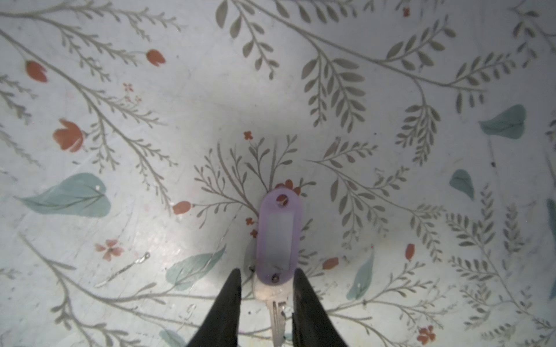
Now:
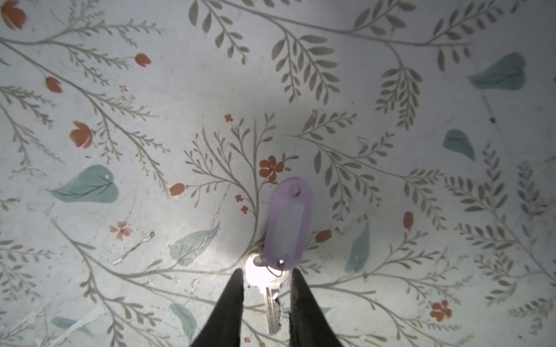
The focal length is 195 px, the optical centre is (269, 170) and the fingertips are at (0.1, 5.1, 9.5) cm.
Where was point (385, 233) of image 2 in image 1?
[387, 263]
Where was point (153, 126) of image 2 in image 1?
[161, 135]
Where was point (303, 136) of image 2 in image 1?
[324, 162]
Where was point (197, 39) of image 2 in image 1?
[223, 44]
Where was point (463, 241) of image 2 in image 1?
[454, 272]
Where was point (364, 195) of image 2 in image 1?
[374, 226]
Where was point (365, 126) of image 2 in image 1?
[383, 158]
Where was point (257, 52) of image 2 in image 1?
[287, 68]
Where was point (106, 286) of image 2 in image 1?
[84, 312]
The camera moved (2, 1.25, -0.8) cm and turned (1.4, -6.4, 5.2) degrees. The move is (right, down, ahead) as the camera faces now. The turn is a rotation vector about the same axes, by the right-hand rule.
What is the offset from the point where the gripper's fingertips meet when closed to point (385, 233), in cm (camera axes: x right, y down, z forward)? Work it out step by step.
In image 1: (387, 263)
Lens distortion: small
With the camera's turn undone = (387, 263) rotated by (-1.4, 6.4, -5.2) degrees = (430, 264)
Shift in x = 430 - 385 = 45 px
Pixels from centre = 430 - 269 = 161 px
Depth = (focal length * move right - pixels from centre * move ahead) / shift = (195 * 2 - 161 * (-0.8)) / 45 = (390 - (-128.8)) / 45 = 518.8 / 45 = 11.5 cm
Right of the camera ~ 6.8 cm
Down from the camera ~ 3.5 cm
From the fingertips = (right, down, depth) - fingertips = (6.8, 3.5, 11.5) - (0.1, 5.1, 9.5) = (6.7, -1.6, 2.0) cm
Between the fingers? no
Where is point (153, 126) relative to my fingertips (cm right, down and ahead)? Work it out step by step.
In image 1: (161, 135)
Lens distortion: small
With the camera's turn undone = (161, 135) rotated by (-1.4, 6.4, -5.2) degrees = (186, 150)
Shift in x = 186 - 153 = 33 px
Pixels from centre = 186 - 269 = -83 px
Depth = (focal length * move right - pixels from centre * move ahead) / shift = (195 * 2 - (-83) * (-0.8)) / 33 = (390 - 66.4) / 33 = 323.6 / 33 = 9.8 cm
Right of the camera = (x - centre x) * depth / focal length = (153 - 269) * 9.8 / 195 = -5.8 cm
Down from the camera = (y - centre y) * depth / focal length = (126 - 170) * 9.8 / 195 = -2.2 cm
From the fingertips = (right, down, depth) - fingertips = (-5.8, -2.2, 9.8) - (0.1, 5.1, 9.5) = (-5.9, -7.3, 0.3) cm
Between the fingers? no
